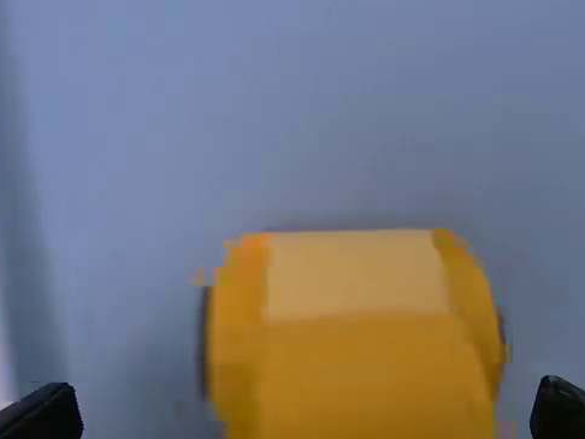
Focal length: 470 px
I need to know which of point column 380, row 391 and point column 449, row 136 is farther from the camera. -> point column 449, row 136
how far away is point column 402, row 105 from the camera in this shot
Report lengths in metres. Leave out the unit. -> 0.128
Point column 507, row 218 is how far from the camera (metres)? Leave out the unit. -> 0.124
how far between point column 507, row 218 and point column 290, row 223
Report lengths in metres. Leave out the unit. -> 0.057
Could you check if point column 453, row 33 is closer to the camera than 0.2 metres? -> yes
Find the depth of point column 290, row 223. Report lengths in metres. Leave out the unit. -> 0.125
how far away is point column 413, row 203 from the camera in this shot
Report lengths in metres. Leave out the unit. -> 0.125
